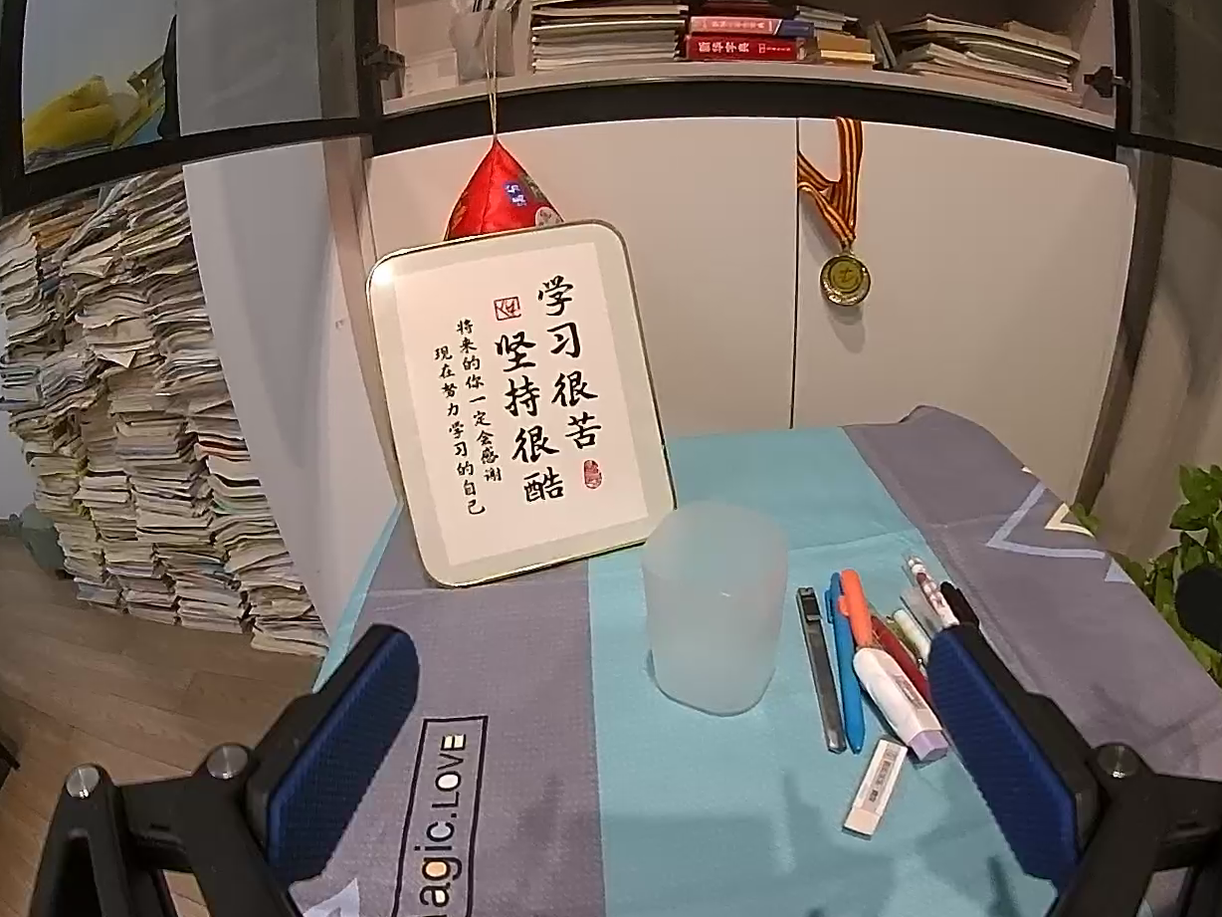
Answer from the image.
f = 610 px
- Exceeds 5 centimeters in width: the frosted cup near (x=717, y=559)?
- yes
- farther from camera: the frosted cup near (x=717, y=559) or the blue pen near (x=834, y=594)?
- The blue pen is more distant.
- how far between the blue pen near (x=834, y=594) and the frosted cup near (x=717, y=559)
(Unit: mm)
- About 111 millimeters apart.
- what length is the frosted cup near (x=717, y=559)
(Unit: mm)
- About 116 millimeters.
